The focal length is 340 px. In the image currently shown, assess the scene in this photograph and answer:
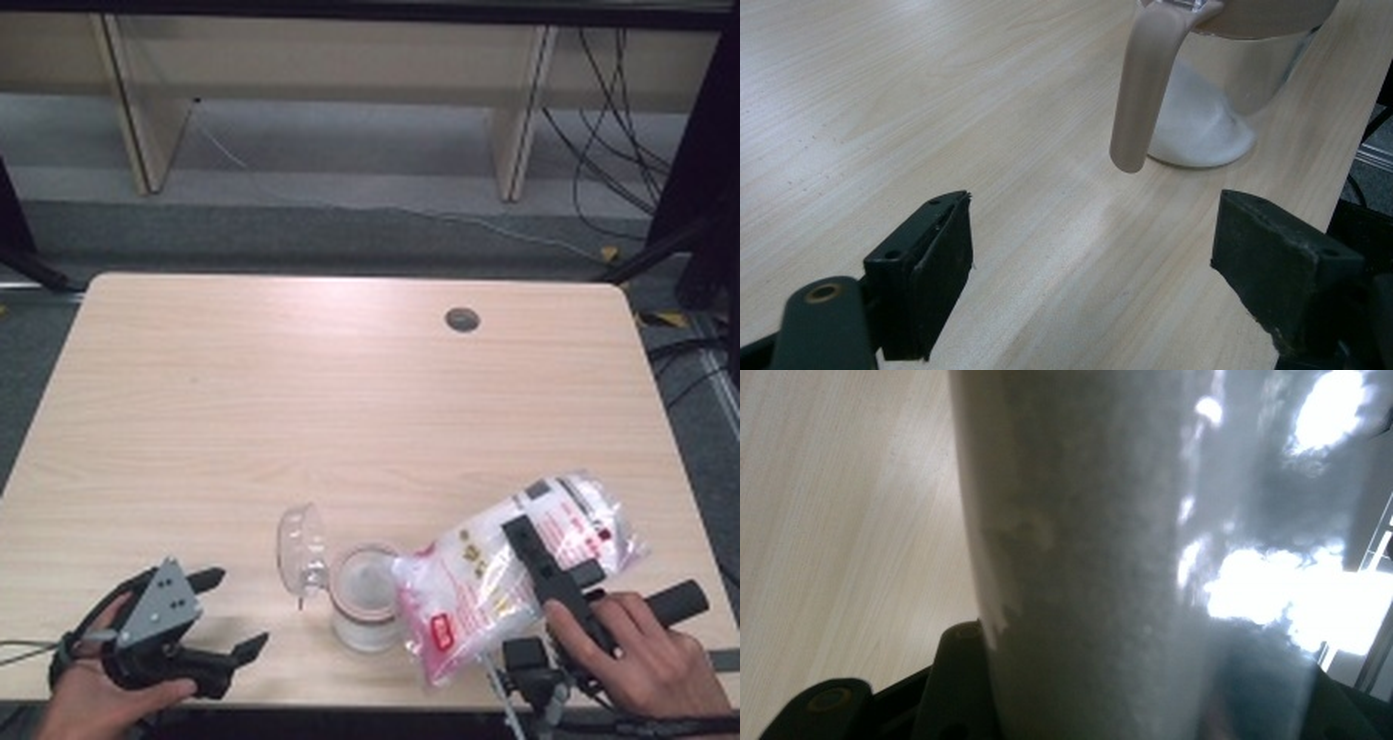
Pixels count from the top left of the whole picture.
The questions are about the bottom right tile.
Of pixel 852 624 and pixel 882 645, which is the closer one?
pixel 852 624

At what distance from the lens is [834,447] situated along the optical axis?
0.608 ft

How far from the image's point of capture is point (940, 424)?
0.883ft

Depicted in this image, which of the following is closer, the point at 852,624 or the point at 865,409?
the point at 865,409

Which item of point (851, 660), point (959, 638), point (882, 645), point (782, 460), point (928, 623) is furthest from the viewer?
point (928, 623)

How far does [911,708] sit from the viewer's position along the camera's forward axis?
68 mm

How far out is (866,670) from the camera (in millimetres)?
296

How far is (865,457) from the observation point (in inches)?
8.16

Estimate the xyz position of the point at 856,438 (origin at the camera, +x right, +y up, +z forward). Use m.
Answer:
(-0.124, 0.069, 0.196)

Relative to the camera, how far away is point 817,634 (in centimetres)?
22.2

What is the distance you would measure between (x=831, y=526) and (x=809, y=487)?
3.0 cm

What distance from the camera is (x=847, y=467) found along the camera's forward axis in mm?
197

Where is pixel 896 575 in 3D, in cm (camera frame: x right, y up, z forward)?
(-14.4, -1.8, 28.3)

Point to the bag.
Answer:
(1110, 525)

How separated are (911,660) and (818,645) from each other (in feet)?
0.52

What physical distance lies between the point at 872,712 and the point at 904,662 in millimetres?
340

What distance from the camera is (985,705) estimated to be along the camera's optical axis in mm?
59

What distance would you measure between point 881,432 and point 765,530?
88 mm
